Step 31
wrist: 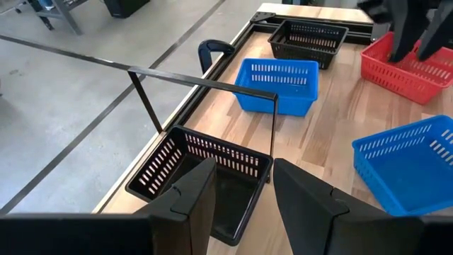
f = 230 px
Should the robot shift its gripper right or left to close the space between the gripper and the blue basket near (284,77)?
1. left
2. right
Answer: 2
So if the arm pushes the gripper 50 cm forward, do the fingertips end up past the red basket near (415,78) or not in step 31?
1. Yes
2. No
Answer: 1
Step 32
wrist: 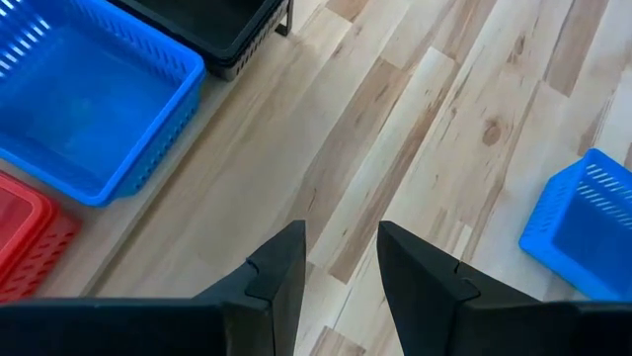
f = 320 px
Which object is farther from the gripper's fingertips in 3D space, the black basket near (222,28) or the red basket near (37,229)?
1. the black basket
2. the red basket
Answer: 1
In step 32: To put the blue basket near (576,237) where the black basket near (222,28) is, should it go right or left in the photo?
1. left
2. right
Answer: 1
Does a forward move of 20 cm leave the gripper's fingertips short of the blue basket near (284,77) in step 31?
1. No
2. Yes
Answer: 2
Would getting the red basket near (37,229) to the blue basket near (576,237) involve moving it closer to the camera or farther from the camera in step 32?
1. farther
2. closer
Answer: 1
